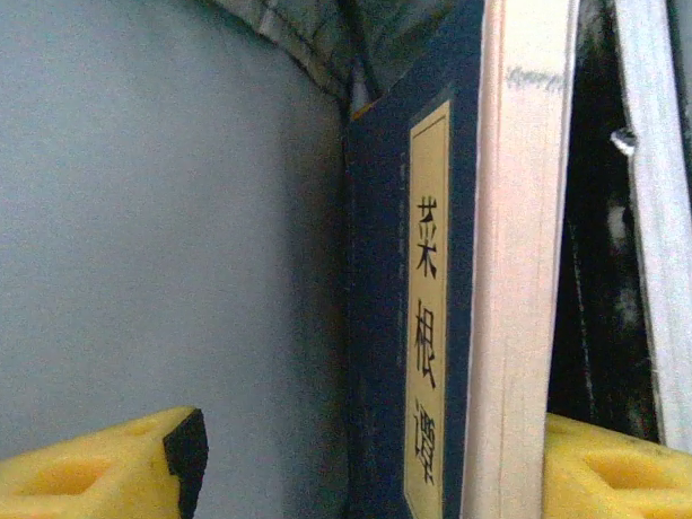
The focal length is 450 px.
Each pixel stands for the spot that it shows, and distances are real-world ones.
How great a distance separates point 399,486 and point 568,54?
0.332ft

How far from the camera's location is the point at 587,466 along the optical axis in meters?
0.066

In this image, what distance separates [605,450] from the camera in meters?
0.070

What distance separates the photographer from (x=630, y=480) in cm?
7.0

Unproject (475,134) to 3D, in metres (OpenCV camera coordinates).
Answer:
(0.020, -0.019, 0.067)

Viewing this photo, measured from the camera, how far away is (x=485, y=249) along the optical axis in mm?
65

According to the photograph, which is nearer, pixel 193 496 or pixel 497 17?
pixel 497 17

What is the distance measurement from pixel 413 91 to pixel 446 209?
34mm

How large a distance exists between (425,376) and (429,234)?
29 mm

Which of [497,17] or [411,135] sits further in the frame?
[411,135]

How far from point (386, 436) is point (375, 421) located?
0.051ft

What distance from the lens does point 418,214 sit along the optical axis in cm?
9.6

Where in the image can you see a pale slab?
(662, 235)

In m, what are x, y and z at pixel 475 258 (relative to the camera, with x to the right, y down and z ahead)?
(0.020, 0.000, 0.068)

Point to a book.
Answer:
(379, 325)

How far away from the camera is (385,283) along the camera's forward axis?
0.127m

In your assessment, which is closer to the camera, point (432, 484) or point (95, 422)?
point (432, 484)

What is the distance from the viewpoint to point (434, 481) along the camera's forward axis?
0.086 metres

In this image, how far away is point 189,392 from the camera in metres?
0.149
